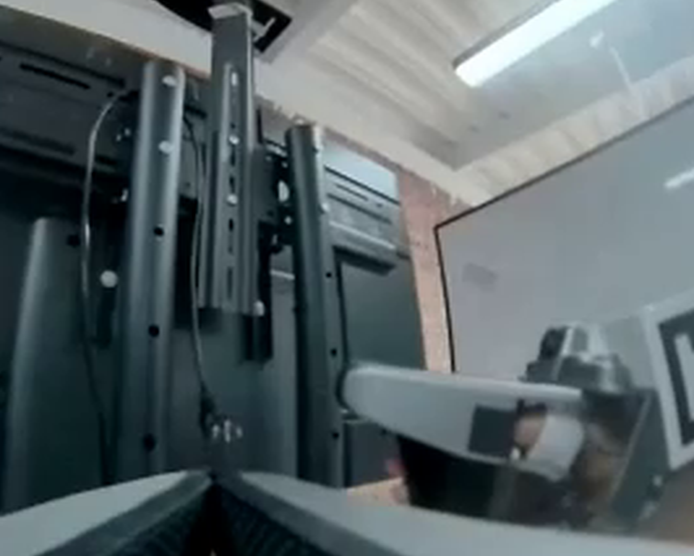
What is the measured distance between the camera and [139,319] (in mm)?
277

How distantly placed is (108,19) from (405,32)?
1.454m

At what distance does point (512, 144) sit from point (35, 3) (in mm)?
2814

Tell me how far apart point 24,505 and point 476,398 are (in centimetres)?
35.3

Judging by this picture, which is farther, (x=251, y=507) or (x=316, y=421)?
(x=316, y=421)

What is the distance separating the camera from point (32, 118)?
276 millimetres

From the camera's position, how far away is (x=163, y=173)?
32.7 cm

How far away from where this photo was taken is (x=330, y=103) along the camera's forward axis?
2119 millimetres

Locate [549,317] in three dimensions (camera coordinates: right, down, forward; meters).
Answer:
(0.562, 0.103, 1.126)

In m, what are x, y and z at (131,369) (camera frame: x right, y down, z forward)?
(-0.160, 0.072, 0.264)

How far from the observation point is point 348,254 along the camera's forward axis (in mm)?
599

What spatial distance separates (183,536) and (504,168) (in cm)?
355.8

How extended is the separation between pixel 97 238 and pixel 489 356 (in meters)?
1.158

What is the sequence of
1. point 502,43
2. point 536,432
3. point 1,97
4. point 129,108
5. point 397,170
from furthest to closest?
point 397,170, point 502,43, point 129,108, point 1,97, point 536,432

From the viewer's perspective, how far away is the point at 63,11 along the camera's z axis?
1.084 m

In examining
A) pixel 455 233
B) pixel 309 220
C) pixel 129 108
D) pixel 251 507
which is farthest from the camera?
pixel 455 233

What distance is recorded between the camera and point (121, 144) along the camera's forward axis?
34.4 cm

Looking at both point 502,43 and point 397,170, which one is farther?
point 397,170

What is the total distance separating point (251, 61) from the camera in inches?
21.41

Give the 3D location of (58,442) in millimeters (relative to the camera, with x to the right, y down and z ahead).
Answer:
(-243, 152, 266)

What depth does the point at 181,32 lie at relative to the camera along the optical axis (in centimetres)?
150.8

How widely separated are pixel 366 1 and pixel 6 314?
203.9 cm
